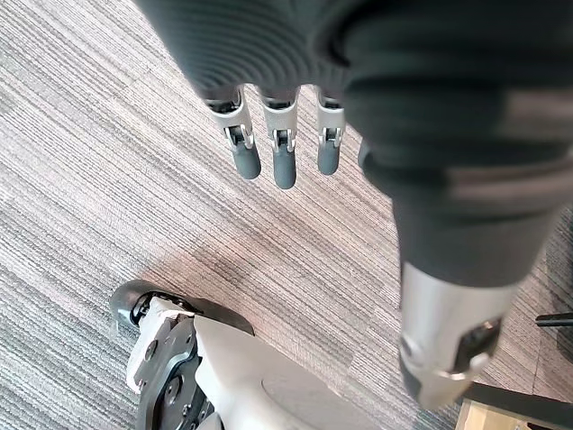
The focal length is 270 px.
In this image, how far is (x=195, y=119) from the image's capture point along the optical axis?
461 millimetres

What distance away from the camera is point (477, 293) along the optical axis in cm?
6.1

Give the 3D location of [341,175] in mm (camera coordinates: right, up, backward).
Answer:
(105, 75, -513)

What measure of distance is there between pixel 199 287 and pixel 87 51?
408 mm

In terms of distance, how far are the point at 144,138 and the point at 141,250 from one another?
6.84 inches

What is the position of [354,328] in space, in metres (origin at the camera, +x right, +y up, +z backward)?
(0.112, -0.187, -0.439)

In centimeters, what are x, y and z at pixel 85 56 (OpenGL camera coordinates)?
(-31.4, 24.7, -43.8)

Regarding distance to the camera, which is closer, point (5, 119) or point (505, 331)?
point (5, 119)

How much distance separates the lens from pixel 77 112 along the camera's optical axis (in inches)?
16.43

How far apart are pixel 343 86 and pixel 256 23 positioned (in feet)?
0.074

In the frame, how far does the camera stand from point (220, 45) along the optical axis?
6.6 cm

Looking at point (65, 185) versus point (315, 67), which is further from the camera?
point (65, 185)

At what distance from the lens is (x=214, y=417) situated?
0.101 meters

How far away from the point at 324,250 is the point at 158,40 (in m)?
0.459

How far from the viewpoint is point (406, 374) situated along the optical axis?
0.084 meters

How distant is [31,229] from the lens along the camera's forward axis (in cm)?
37.5

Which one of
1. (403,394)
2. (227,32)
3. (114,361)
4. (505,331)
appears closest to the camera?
(227,32)

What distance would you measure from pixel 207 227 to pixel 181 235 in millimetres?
39

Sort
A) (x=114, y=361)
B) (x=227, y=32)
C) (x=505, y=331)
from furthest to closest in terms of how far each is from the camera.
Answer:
(x=505, y=331)
(x=114, y=361)
(x=227, y=32)

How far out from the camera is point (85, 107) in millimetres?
421

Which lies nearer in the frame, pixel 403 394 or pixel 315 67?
pixel 315 67

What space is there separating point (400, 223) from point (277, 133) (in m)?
0.106

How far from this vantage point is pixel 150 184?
41.9cm
